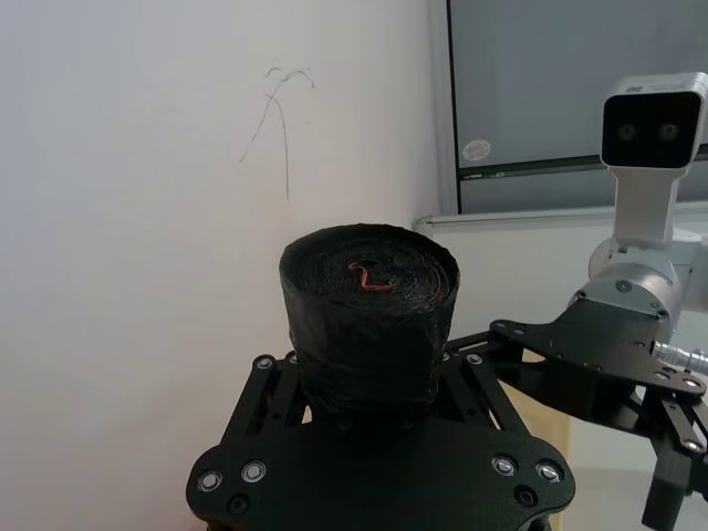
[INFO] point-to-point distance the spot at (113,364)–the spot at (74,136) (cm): 15
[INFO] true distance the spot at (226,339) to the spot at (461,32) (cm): 83
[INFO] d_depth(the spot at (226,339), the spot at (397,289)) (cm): 26
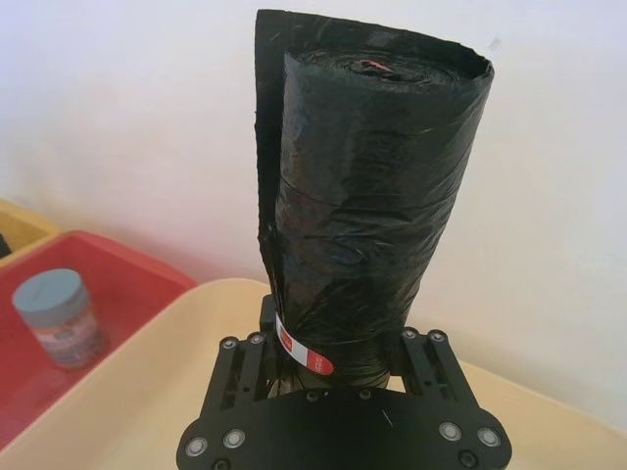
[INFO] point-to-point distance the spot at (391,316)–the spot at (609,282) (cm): 16
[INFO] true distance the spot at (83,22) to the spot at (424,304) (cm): 34
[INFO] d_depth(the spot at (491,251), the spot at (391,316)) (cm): 11
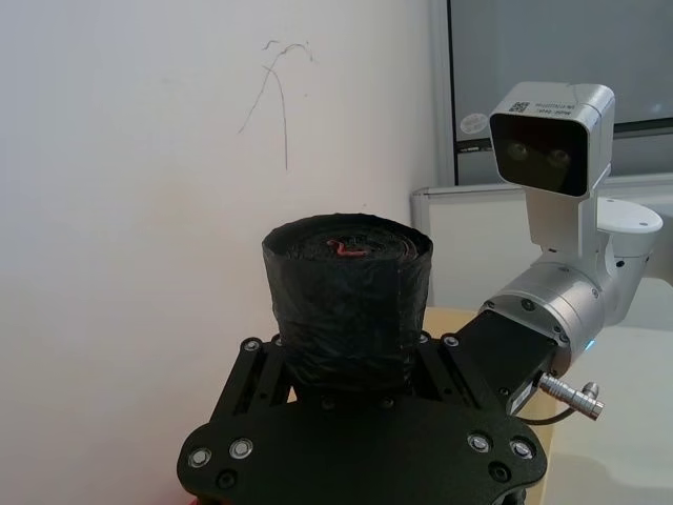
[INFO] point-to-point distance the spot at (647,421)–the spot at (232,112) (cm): 57
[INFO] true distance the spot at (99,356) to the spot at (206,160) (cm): 17
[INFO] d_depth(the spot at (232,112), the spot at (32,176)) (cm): 14
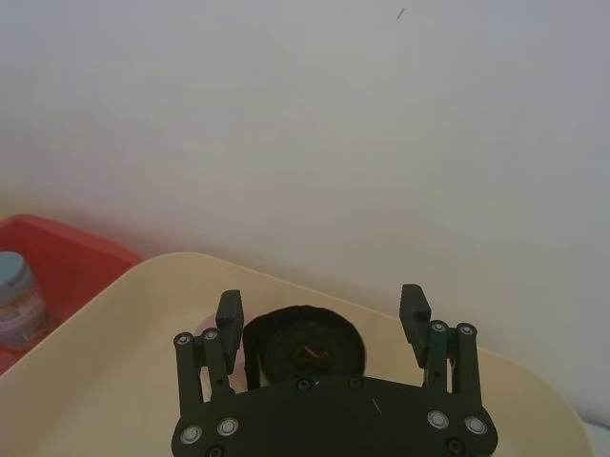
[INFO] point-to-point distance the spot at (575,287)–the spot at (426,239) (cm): 9
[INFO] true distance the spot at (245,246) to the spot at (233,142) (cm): 10
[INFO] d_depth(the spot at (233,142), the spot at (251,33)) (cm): 5
